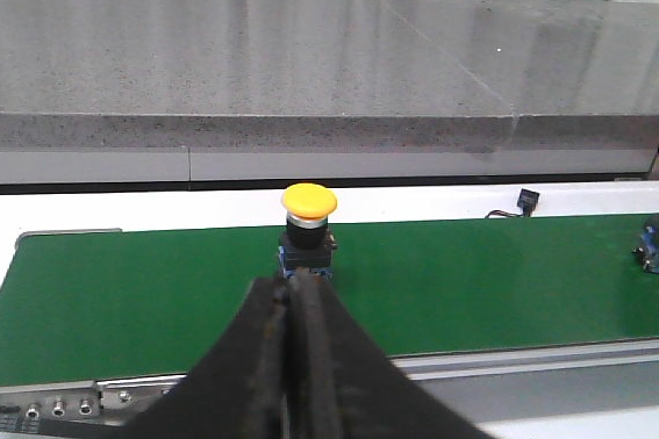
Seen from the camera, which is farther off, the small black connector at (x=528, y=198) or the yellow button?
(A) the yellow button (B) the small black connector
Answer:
B
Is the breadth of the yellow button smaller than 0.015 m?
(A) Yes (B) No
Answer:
B
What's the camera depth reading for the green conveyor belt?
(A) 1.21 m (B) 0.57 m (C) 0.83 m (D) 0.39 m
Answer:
D
